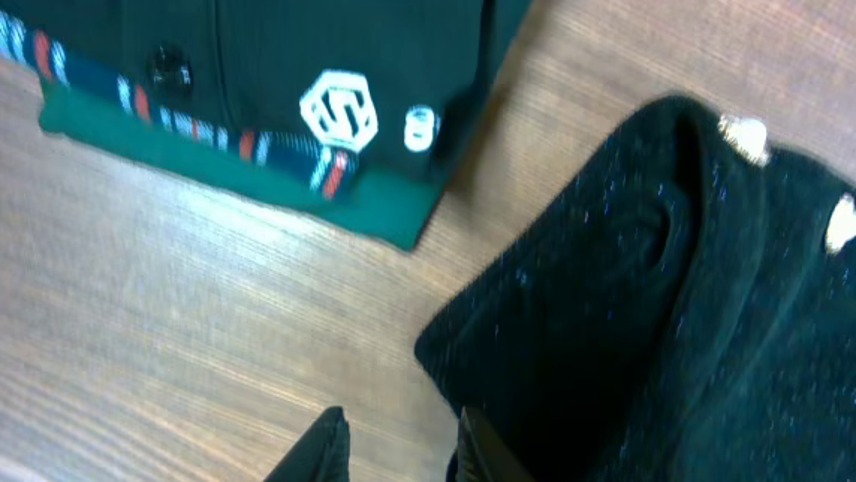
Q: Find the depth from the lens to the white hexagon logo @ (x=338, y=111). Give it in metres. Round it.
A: 0.14m
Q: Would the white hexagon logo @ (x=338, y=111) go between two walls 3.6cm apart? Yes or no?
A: yes
